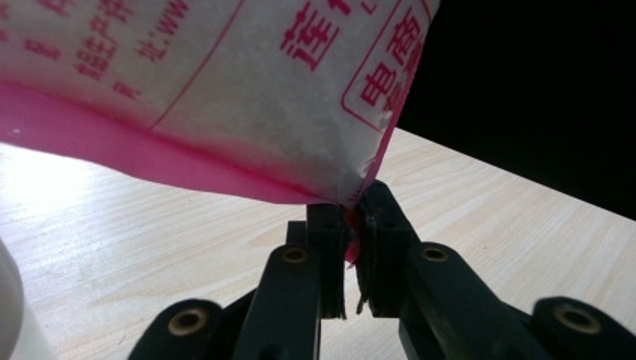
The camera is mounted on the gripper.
(1) How far off is the surface at x=56, y=182 from whoever took this picture?
(A) 263mm
(B) 122mm
(C) 566mm
Solution: A
(2) Which is the more faraway one, the surface at x=371, y=345 or the surface at x=213, y=212?
(A) the surface at x=371, y=345
(B) the surface at x=213, y=212
Solution: B
(3) How much more remote from the camera is the surface at x=452, y=186 than the surface at x=567, y=234?
(A) 115mm
(B) 54mm
Solution: B
(4) How much distance separates the camera from the surface at x=239, y=231?
(A) 219mm
(B) 435mm
Solution: A
(5) Checking: how far is the surface at x=536, y=249 from my camera right now?
(A) 39mm
(B) 70mm
(C) 124mm
(D) 220mm
Solution: D
(6) The surface at x=56, y=182 from the surface at x=567, y=234, distance?
(A) 848mm
(B) 399mm
Solution: B
(7) Estimate how far the surface at x=371, y=345 lies from the surface at x=213, y=212 in the physical scene.
(A) 289mm
(B) 143mm
(C) 71mm
(D) 35mm
Solution: B
